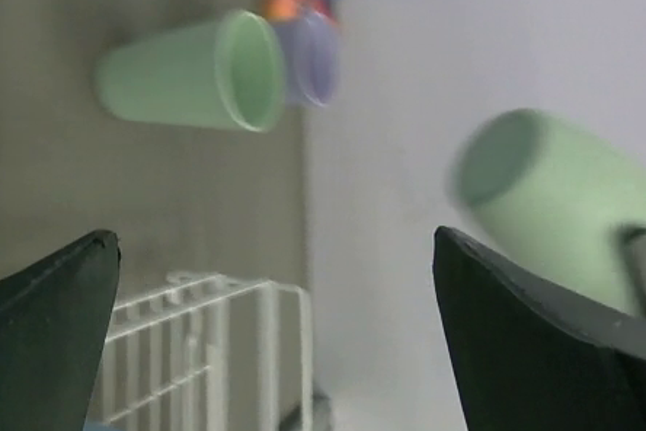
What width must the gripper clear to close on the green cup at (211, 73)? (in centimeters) 7.3 cm
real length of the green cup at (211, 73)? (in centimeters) 15.1 cm
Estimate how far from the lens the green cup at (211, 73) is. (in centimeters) 38.9 cm
